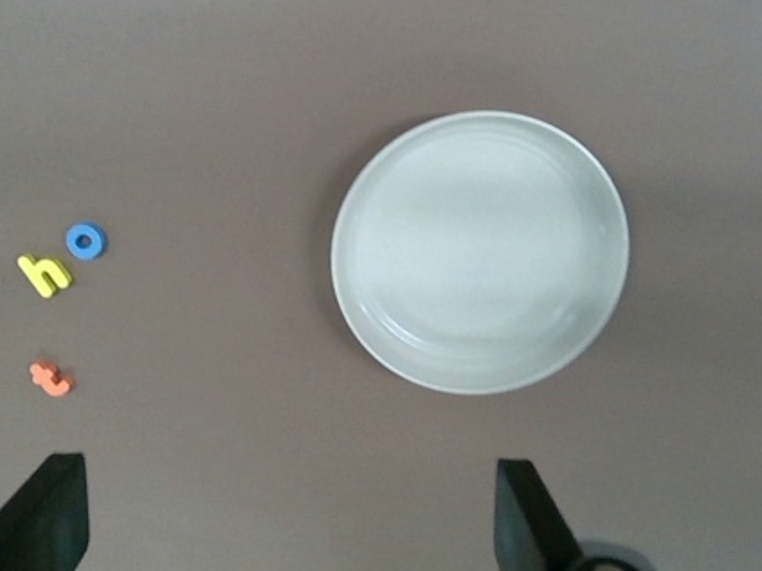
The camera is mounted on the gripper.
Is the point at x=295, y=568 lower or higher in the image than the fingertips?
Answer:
lower
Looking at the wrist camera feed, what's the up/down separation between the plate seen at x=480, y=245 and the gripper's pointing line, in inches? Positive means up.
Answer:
0.2
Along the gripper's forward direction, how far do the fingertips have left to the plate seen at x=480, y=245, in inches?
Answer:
12.7
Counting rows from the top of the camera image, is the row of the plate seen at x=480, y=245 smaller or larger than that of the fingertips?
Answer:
smaller
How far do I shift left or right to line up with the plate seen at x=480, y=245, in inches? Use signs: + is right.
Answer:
4.3
